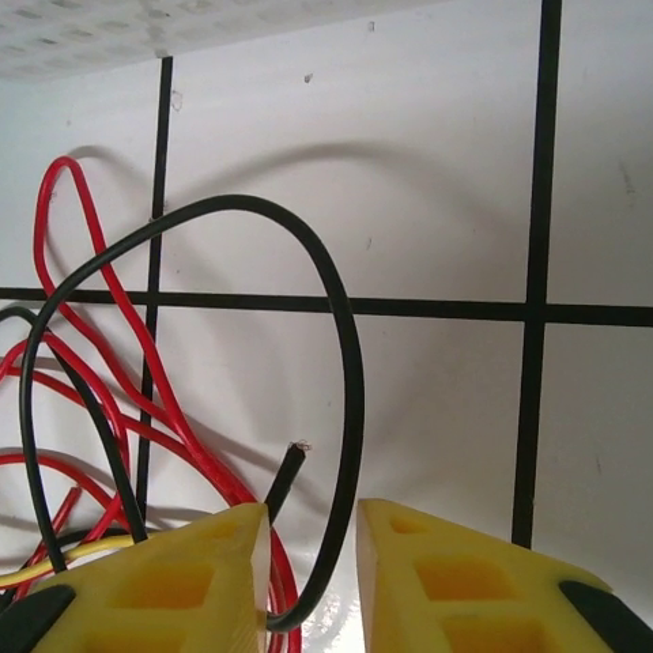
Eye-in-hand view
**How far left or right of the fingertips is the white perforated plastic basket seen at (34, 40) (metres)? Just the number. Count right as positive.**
-0.068

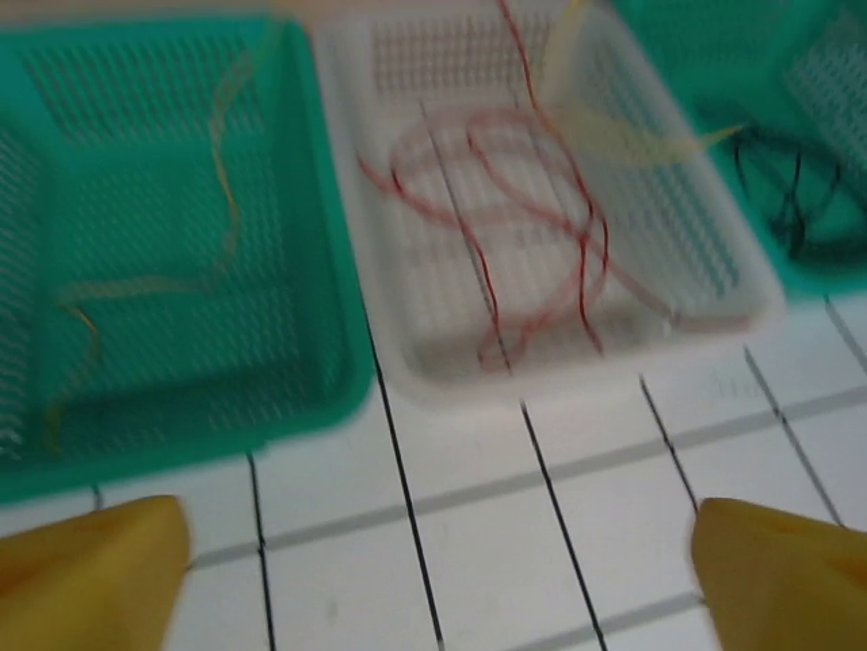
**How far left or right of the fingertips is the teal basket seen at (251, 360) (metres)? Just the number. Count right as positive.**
-0.137

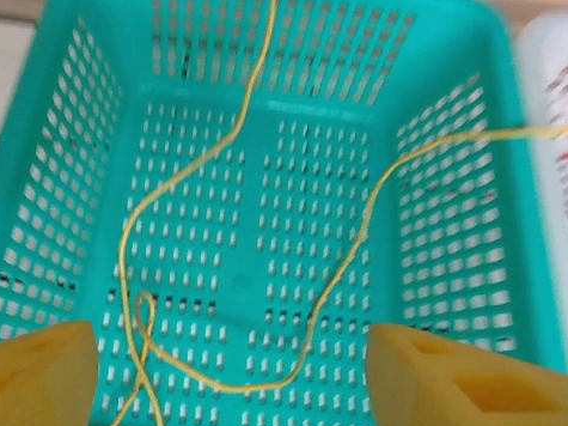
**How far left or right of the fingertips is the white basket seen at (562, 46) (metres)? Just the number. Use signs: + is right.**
+0.198

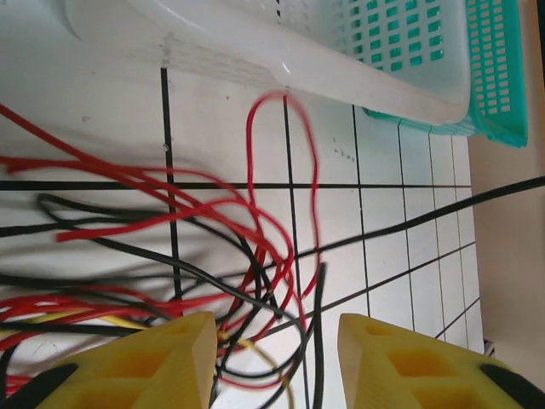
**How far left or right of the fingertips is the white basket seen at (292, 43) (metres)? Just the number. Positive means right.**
+0.005

